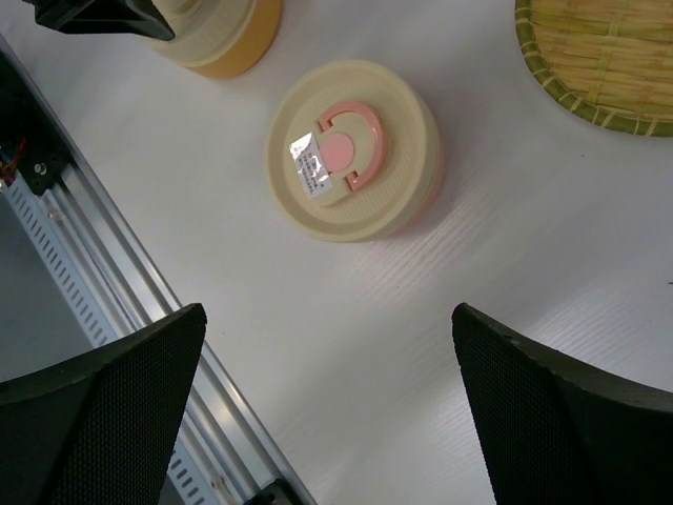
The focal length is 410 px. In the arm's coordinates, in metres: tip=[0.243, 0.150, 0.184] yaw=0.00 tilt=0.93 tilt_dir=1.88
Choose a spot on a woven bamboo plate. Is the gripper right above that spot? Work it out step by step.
Woven bamboo plate: pixel (599, 55)
Going straight down, the gripper lands at: (418, 282)
Error right in the picture ≈ 0.115 m
Error up in the picture ≈ 0.144 m
Picture right, in the arm's axes = (cos(yaw), sin(yaw)) = (cos(0.00), sin(0.00)) = (1.000, 0.000)
Picture up, in the arm's axes = (-sin(yaw), cos(yaw)) = (0.000, 1.000)
Move = error right · picture right + error up · picture up = 0.115 · (1.000, 0.000) + 0.144 · (0.000, 1.000) = (0.115, 0.144) m
Target = tip + move = (0.243, 0.150) + (0.115, 0.144) = (0.358, 0.294) m
Distance to move = √(0.115² + 0.144²) = 0.184 m
Lined up (within 0.02 m)? 0.184 ≥ 0.02, so no
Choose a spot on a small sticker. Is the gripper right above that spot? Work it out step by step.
Small sticker: pixel (305, 152)
Going straight down, the gripper lands at: (418, 282)
Error right in the picture ≈ -0.061 m
Error up in the picture ≈ 0.088 m
Picture right, in the arm's axes = (cos(yaw), sin(yaw)) = (cos(0.00), sin(0.00)) = (1.000, 0.000)
Picture up, in the arm's axes = (-sin(yaw), cos(yaw)) = (0.000, 1.000)
Move = error right · picture right + error up · picture up = -0.061 · (1.000, 0.000) + 0.088 · (0.000, 1.000) = (-0.061, 0.088) m
Target = tip + move = (0.243, 0.150) + (-0.061, 0.088) = (0.182, 0.238) m
Distance to move = √((-0.061)² + 0.088²) = 0.107 m
Lined up (within 0.02 m)? 0.107 ≥ 0.02, so no
